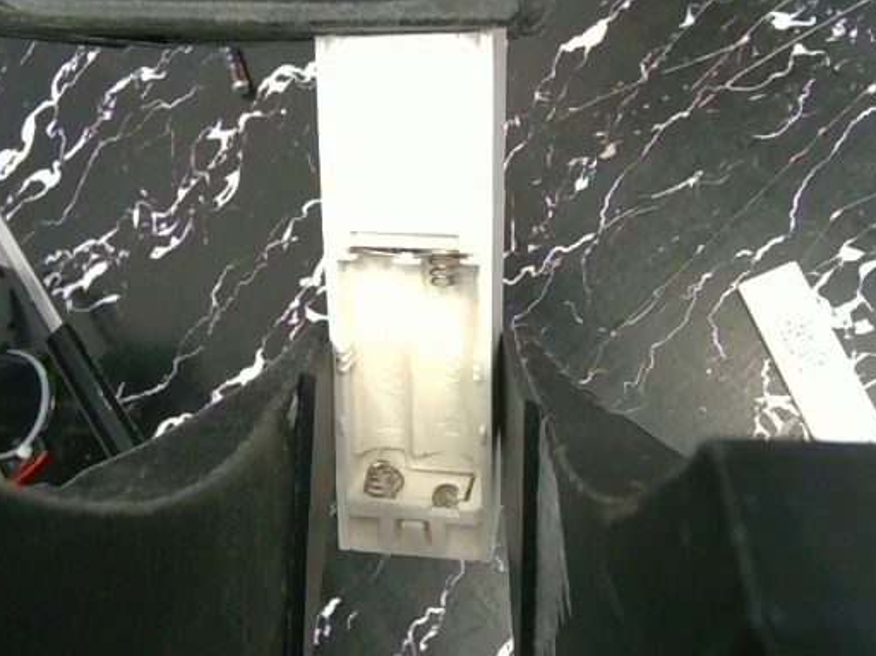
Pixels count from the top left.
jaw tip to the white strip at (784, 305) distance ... 24.8 centimeters
